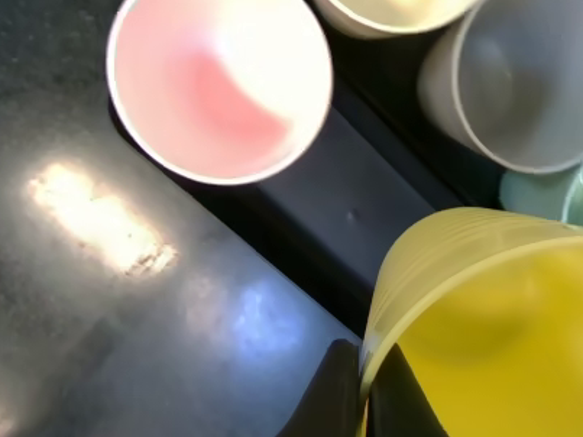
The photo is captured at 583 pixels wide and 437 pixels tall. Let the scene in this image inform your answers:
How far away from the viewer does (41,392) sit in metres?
0.274

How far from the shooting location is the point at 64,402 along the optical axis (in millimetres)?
276

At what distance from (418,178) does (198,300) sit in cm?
14.2

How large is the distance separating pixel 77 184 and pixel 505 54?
236 millimetres

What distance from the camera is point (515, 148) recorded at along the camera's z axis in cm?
21.3

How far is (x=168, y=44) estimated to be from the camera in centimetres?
17.8

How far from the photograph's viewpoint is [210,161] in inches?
7.03

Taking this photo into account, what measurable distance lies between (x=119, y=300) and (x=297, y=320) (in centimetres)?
9.9

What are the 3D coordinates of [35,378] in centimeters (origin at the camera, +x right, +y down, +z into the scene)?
(-14.1, 8.9, 27.2)

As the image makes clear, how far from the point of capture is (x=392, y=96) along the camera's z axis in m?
0.253

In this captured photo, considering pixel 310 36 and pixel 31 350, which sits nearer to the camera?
pixel 310 36

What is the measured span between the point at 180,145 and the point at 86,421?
19.1cm

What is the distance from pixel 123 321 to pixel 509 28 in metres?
0.255

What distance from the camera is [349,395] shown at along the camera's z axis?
3.00 inches

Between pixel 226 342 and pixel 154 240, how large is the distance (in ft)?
0.233

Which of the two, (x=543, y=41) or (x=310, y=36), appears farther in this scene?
(x=543, y=41)

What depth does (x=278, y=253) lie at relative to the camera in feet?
0.877

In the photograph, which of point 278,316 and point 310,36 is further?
point 278,316

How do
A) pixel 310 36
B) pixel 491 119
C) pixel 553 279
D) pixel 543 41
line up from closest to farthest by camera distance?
pixel 553 279 → pixel 310 36 → pixel 543 41 → pixel 491 119

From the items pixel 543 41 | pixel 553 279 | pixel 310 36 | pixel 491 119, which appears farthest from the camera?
pixel 491 119

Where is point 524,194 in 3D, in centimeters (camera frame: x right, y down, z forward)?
(11.8, -1.2, 22.6)

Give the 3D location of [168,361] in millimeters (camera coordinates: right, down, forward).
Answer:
(-70, 82, 275)

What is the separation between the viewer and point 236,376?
0.915 feet
